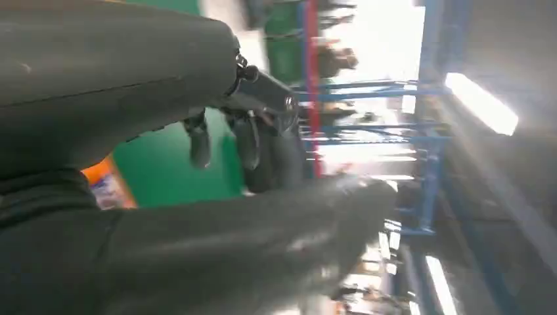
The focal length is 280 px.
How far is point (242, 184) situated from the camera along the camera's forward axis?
1063 millimetres

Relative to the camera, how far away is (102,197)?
372mm

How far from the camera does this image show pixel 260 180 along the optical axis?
1.045 meters

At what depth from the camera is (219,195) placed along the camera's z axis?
85.6cm
